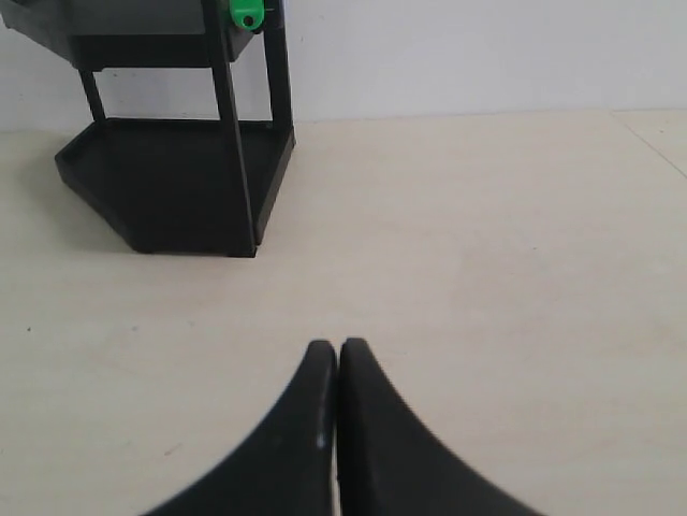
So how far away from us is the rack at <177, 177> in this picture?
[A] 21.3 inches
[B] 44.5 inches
A
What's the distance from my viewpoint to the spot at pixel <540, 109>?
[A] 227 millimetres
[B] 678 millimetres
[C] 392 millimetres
B
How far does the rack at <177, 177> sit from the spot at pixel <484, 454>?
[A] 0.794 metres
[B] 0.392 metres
B
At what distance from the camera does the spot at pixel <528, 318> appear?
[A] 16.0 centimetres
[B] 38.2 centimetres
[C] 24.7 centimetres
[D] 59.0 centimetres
B
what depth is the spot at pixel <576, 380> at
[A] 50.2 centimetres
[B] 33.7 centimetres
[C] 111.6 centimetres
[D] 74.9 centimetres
B
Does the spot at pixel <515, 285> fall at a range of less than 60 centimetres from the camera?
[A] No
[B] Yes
B
